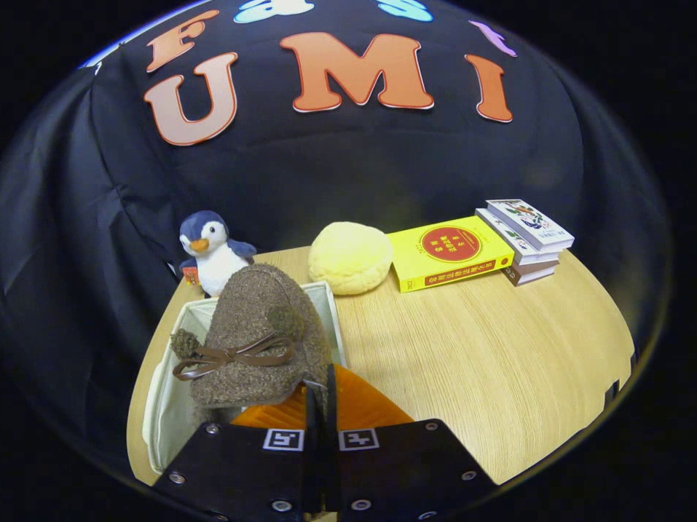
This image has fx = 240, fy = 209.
> If the picture were rotated 90 degrees clockwise, would the yellow book appear below or above the plush penguin?
Options: above | below
below
> Of the two ends of the x-interval covering the plush penguin and the yellow book, which, right or left, is set by the yellow book?
Options: left | right
right
